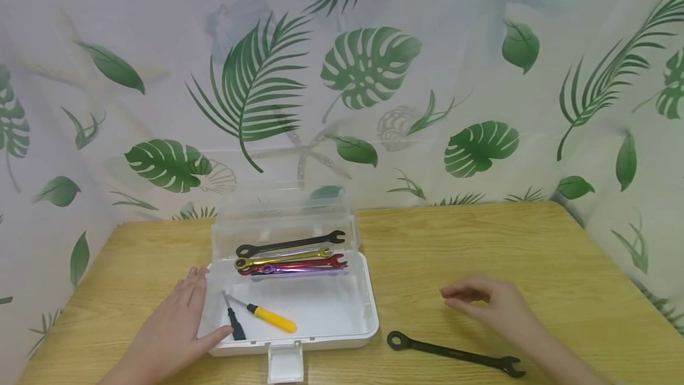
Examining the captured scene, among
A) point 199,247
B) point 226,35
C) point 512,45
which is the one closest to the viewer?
point 226,35

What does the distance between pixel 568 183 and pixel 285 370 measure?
70.2 centimetres

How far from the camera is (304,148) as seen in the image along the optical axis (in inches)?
22.02

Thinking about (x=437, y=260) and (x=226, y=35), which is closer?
(x=226, y=35)

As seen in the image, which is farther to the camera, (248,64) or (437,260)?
(437,260)

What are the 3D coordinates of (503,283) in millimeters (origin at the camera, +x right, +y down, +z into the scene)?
(213, 133, 420)

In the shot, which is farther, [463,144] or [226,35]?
[463,144]

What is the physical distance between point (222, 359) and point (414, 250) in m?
0.390

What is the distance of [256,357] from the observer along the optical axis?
464 mm

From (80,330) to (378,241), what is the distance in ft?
1.791

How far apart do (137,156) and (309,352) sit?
474mm

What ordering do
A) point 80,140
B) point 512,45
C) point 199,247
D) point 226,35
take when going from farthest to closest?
point 199,247
point 80,140
point 512,45
point 226,35

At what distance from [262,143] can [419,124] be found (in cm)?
28.0

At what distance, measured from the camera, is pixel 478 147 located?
595 millimetres

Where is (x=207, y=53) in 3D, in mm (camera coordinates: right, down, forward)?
(-189, -217, 415)

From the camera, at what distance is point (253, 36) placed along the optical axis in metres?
0.406

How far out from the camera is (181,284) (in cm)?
47.5

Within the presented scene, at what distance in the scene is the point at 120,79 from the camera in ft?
1.394

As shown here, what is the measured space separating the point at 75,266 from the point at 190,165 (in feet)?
0.960

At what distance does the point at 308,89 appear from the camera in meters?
0.473

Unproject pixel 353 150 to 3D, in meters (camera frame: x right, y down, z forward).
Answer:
(0.021, -0.086, 0.570)

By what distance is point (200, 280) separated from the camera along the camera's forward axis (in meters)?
0.477

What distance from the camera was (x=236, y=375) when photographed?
445 millimetres
